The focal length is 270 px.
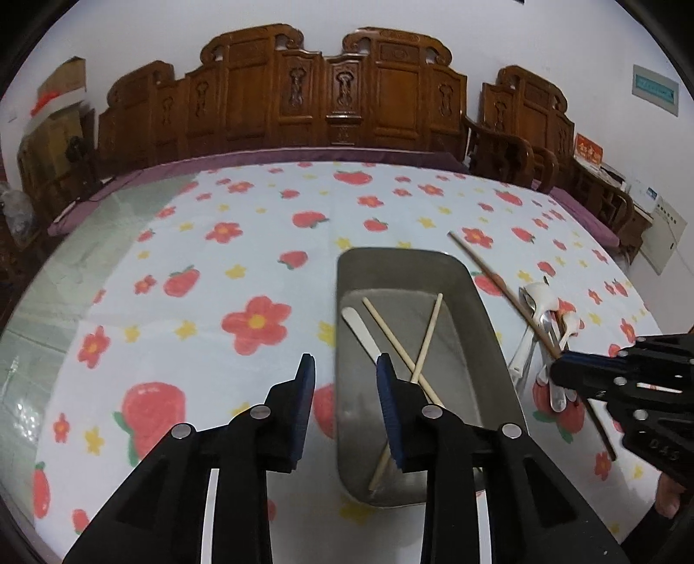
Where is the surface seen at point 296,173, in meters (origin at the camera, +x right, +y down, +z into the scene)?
(-0.107, -0.258, 0.520)

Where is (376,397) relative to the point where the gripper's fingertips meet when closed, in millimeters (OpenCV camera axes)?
(24, 46, 67)

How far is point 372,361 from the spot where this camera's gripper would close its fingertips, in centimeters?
9.4

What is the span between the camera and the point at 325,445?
0.558ft

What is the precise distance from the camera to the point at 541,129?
3.222 ft

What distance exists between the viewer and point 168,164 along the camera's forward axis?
101.7 cm

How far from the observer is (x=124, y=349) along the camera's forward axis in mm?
206

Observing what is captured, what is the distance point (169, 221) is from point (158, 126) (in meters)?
1.168

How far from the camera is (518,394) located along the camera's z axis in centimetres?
19.8

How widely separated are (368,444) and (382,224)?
0.981 feet

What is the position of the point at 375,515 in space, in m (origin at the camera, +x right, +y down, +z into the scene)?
(0.019, 0.148, 0.133)

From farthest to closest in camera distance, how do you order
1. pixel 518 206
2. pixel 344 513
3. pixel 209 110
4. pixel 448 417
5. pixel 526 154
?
pixel 209 110 → pixel 526 154 → pixel 518 206 → pixel 344 513 → pixel 448 417

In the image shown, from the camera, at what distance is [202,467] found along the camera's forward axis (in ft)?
0.200

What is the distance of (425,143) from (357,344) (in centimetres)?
120.4

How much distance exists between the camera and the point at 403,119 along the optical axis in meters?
1.030

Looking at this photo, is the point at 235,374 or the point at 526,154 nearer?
the point at 235,374

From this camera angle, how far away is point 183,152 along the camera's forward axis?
103.9 cm

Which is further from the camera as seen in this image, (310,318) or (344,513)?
(310,318)

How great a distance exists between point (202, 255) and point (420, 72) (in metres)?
1.275

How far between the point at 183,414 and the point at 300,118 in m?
1.242

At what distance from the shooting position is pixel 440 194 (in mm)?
487

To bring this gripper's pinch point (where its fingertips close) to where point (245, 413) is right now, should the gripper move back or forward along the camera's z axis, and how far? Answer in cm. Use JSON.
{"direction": "back", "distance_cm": 5.1}

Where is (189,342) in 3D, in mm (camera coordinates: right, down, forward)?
(-151, 46, 222)

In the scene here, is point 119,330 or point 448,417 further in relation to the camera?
point 119,330

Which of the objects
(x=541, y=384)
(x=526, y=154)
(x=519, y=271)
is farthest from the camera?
(x=526, y=154)

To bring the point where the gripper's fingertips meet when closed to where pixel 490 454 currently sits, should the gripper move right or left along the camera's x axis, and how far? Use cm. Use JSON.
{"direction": "right", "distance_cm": 4.4}

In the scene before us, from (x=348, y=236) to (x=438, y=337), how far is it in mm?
185
